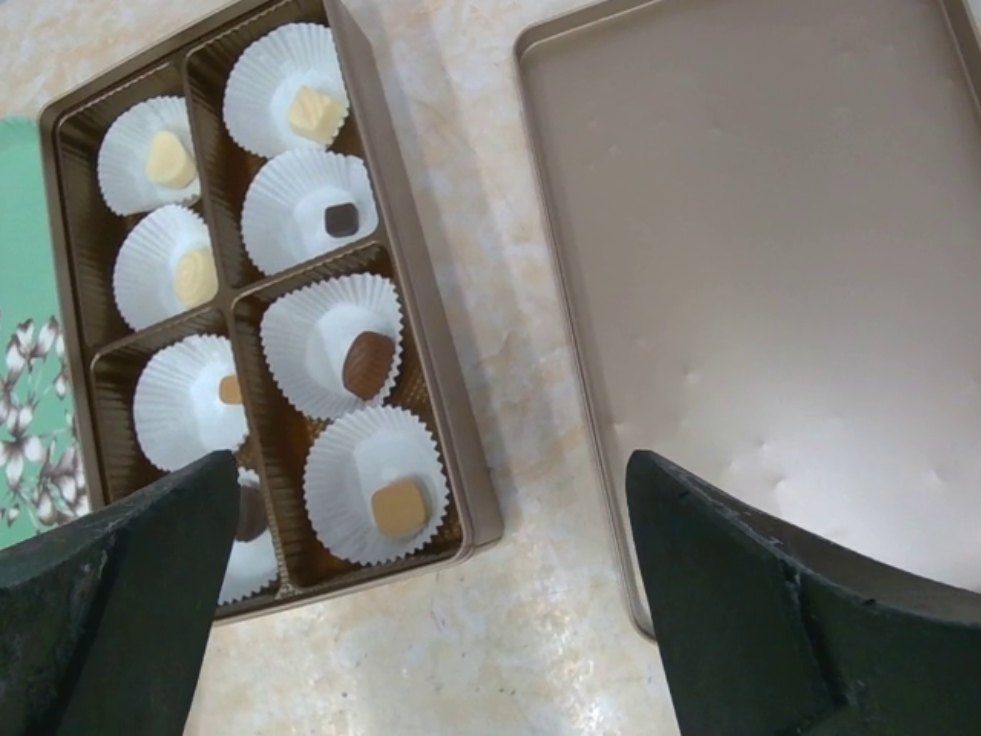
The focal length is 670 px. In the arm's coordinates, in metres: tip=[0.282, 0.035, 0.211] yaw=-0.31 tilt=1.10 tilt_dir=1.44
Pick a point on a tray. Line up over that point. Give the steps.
Tray: at (830, 336)
Spot straight below the gripper: (565, 488)
Error right in the picture ≈ 0.124 m
Error up in the picture ≈ 0.067 m
Picture right, in the arm's axes = (cos(yaw), sin(yaw)) = (cos(-0.31), sin(-0.31)) = (0.952, -0.305)
Picture up, in the arm's axes = (-sin(yaw), cos(yaw)) = (0.305, 0.952)
Move = error right · picture right + error up · picture up = 0.124 · (0.952, -0.305) + 0.067 · (0.305, 0.952) = (0.138, 0.026) m
New position = tip + move = (0.282, 0.035) + (0.138, 0.026) = (0.420, 0.061) m
Length of the move = √(0.138² + 0.026²) = 0.140 m
Lined up before the move (within 0.02 m)? 0.140 ≥ 0.02, so no
